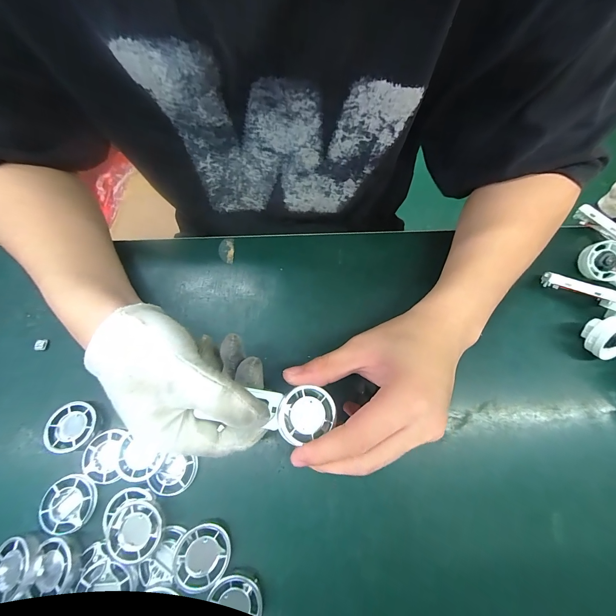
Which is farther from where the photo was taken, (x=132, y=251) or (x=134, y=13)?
(x=132, y=251)

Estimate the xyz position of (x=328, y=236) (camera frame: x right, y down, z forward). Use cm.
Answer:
(2.2, -7.8, 31.8)

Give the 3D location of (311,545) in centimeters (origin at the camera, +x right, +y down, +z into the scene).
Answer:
(0.3, 18.7, 22.9)

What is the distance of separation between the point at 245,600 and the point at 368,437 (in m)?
0.16

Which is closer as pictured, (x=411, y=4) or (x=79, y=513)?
(x=411, y=4)

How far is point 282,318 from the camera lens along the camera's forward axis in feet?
0.96

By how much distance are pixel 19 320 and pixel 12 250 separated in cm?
9.7

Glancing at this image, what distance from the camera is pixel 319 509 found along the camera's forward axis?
23.8cm

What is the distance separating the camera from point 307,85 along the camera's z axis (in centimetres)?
24.0

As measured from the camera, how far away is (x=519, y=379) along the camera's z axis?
27.9cm

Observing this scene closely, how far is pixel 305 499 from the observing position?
24.1 centimetres

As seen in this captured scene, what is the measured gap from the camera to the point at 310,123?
279mm

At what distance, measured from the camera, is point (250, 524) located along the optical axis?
23.4 centimetres

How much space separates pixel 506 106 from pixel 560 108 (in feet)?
0.12

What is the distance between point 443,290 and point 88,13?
0.31m

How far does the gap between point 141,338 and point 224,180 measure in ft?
0.78

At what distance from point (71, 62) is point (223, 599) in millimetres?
398

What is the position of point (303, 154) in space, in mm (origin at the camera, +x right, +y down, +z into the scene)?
(-5, -162, 308)

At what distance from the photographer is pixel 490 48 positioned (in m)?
0.20

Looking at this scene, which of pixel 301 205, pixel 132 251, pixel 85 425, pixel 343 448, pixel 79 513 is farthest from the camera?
pixel 301 205

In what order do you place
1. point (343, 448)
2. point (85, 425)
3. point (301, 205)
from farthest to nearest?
point (301, 205)
point (85, 425)
point (343, 448)

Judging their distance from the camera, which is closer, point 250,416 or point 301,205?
point 250,416

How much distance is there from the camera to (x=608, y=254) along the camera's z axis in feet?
0.97
